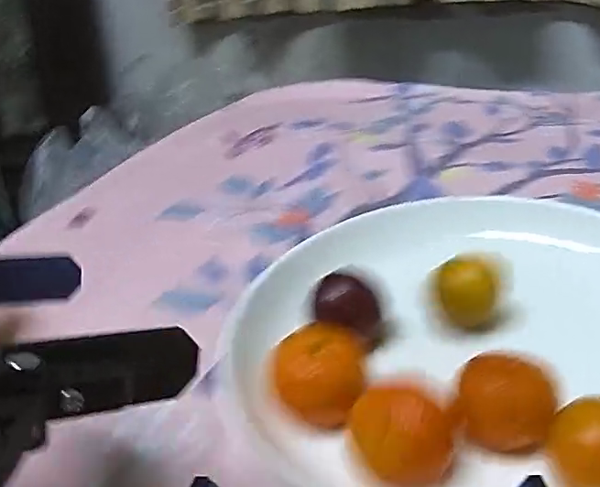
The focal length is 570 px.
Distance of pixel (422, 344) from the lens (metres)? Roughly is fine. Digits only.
0.28
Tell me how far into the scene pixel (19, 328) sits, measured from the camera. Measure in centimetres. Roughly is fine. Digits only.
38
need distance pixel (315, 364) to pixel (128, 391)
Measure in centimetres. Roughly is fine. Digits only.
12
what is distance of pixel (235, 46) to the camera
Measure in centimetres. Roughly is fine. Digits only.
135
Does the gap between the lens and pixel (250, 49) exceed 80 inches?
nope
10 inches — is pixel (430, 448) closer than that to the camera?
yep
